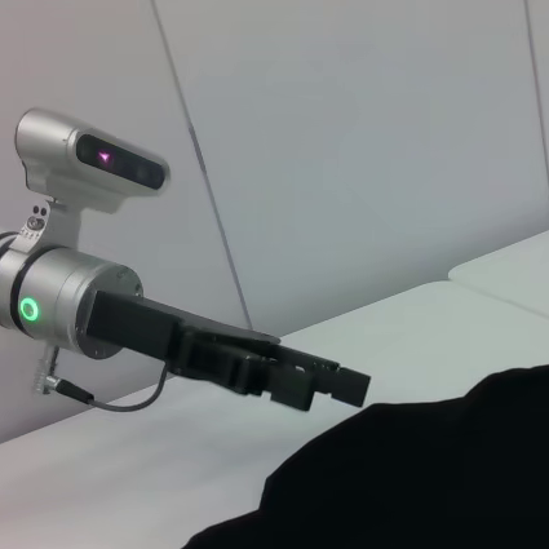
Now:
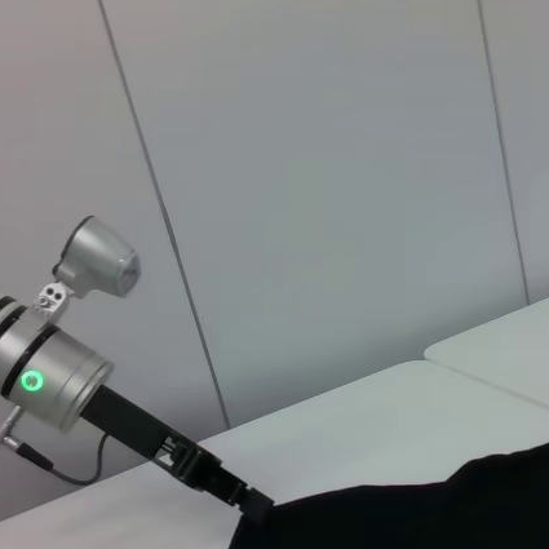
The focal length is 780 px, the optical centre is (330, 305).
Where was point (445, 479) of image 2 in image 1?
[463, 395]
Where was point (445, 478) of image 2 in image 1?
[463, 394]
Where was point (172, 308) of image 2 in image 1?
[200, 227]
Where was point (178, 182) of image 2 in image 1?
[205, 101]
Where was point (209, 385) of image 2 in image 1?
[237, 304]
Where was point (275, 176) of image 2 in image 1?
[302, 94]
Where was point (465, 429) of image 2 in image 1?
[487, 346]
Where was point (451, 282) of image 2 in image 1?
[477, 204]
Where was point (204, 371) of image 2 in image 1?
[232, 290]
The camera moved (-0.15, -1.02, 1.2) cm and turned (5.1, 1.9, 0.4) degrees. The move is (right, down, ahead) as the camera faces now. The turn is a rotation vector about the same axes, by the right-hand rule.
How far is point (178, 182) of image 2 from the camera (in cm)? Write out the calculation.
Same point in image 1: (205, 101)
Lens distortion: small
Without the rotation = (205, 101) rotated by (-5.1, -1.9, -0.4) degrees = (180, 174)
Shift in y = 174 - 182 = -8 px, too small to triangulate
Depth by eye ≈ 77.4 cm
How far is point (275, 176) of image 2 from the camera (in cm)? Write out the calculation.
Same point in image 1: (302, 94)
Lens distortion: small
Without the rotation = (302, 94) rotated by (-5.1, -1.9, -0.4) degrees = (276, 167)
Shift in y = 167 - 176 = -9 px, too small to triangulate
Depth by eye ≈ 80.5 cm
